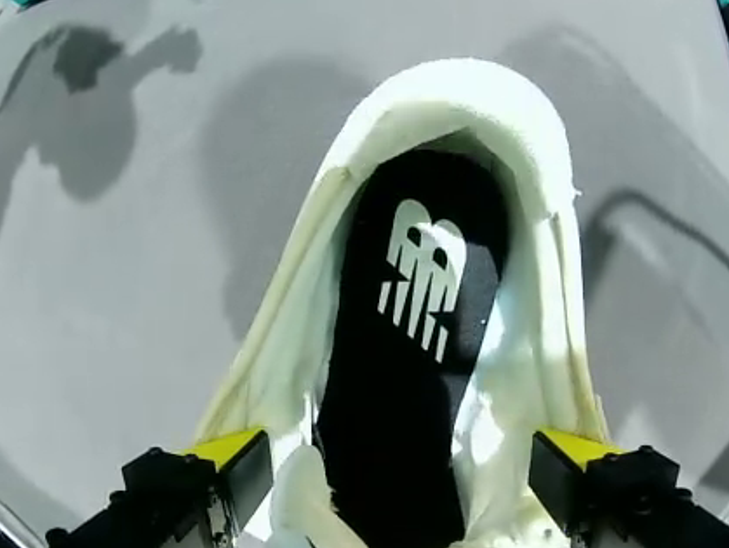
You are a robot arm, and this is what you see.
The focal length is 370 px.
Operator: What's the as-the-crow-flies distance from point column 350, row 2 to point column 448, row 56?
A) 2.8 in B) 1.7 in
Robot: A
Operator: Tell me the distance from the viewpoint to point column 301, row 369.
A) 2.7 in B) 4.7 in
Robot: B
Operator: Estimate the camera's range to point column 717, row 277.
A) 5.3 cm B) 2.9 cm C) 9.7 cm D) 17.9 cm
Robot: D
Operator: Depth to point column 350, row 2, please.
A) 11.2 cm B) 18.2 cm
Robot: B
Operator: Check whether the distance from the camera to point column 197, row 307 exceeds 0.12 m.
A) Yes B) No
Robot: A
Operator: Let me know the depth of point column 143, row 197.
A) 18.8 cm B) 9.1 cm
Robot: A
